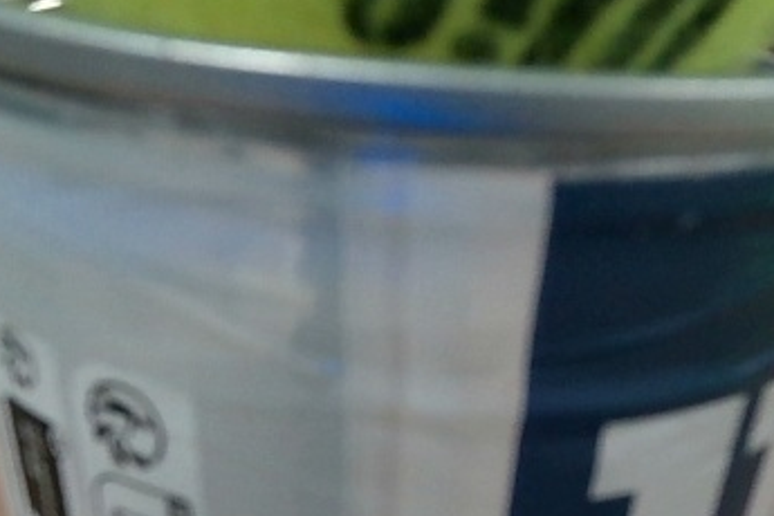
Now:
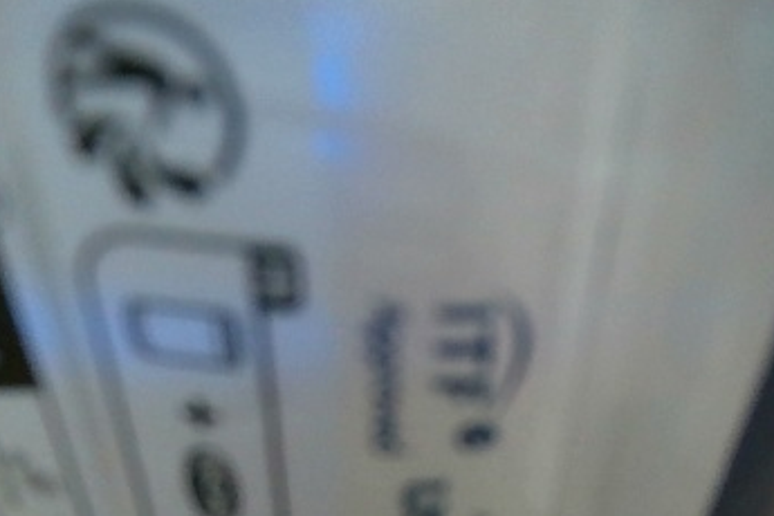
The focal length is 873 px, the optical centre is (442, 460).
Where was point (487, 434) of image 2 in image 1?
moved
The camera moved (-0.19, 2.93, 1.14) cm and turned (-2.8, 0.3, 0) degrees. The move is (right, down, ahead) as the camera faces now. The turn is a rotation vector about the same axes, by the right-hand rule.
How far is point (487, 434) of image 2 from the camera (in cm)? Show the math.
Match in image 1: it moved, so can't triangulate
Estimated depth ≈ 6.0 cm
